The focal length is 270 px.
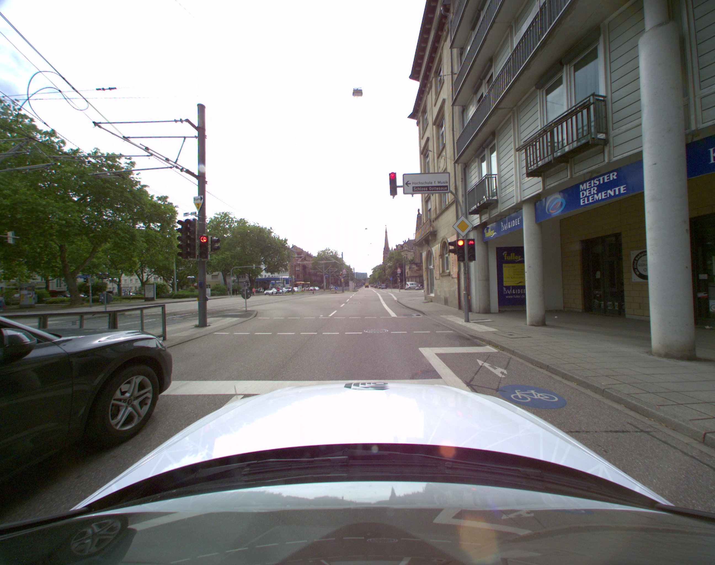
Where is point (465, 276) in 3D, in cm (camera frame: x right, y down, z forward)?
(491, -23, 1279)

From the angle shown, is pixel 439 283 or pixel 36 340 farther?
pixel 439 283

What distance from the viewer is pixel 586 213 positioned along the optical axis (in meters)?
10.7

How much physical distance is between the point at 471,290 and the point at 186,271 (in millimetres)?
77833

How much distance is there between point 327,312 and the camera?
14600mm

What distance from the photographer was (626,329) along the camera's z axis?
7046 millimetres

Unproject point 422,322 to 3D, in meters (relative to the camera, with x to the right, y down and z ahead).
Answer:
(2.26, 1.55, 10.09)

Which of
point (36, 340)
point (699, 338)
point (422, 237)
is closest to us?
point (36, 340)

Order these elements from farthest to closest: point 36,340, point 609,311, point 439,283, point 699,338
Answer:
point 439,283
point 609,311
point 699,338
point 36,340

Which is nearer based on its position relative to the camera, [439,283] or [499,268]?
[499,268]

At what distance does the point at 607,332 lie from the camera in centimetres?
680

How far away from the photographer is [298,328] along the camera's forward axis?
898 cm

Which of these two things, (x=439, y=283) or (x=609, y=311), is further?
(x=439, y=283)

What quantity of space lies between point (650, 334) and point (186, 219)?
1257 centimetres

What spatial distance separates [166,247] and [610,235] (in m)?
46.6

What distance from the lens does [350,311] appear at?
1495cm

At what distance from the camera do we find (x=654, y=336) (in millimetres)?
4786

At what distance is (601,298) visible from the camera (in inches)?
432

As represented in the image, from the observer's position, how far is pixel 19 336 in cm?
171

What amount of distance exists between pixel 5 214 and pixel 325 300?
27212 mm

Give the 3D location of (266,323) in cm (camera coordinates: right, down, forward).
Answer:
(-368, 161, 1026)

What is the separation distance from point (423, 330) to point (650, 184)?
577 cm

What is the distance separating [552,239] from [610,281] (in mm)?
2724
